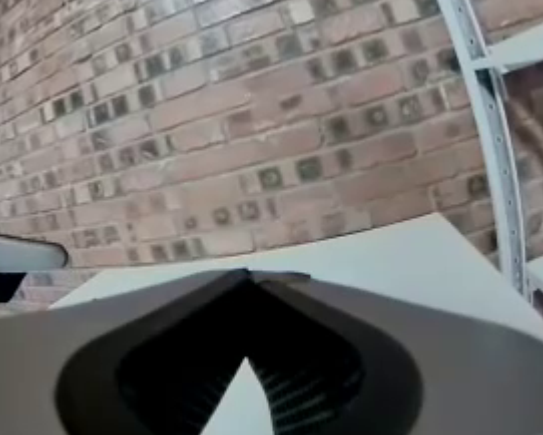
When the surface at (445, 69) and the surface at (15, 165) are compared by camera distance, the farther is the surface at (15, 165).
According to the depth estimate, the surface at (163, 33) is 0.54 m from the camera.
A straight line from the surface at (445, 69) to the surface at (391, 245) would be 0.33 m long.
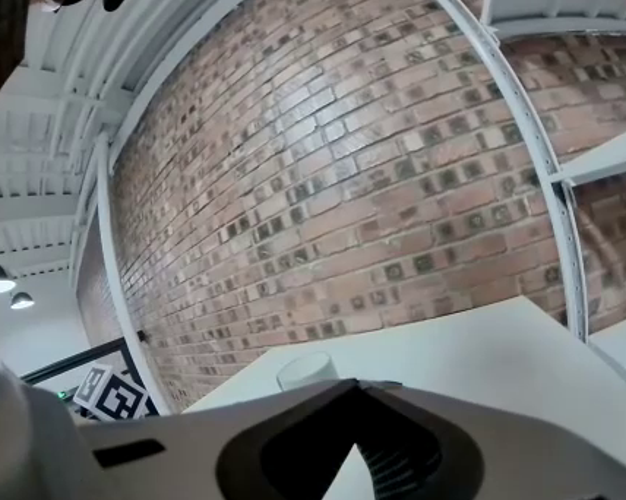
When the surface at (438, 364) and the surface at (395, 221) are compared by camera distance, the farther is the surface at (395, 221).
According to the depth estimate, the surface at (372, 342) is 0.50 m from the camera.
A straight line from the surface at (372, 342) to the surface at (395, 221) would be 0.31 m long.
